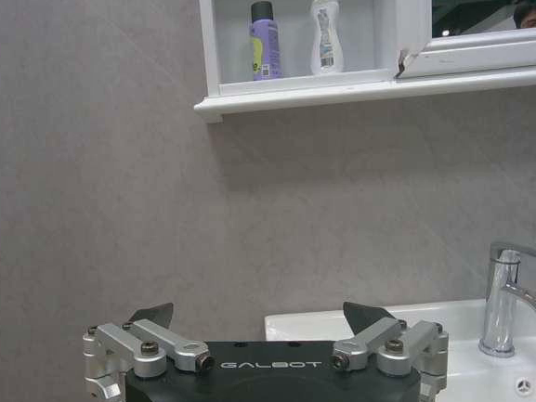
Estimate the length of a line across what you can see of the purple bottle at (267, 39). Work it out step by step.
Real size ≈ 4.0 cm
Endpoints: (252, 41), (278, 39)
Size in pixels = √((278 - 252)² + (41 - 39)²) = 26 px
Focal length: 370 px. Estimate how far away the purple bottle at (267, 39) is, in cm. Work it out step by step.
Depth = focal length · real size / size in pixels = 370 · 4.0 / 26 = 56.9 cm
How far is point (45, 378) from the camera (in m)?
0.742
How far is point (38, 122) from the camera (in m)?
0.662
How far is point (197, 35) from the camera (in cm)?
62.0
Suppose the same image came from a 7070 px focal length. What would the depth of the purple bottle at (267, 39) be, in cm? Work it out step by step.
Depth = focal length · real size / size in pixels = 7070 · 4.0 / 26 = 1087.7 cm
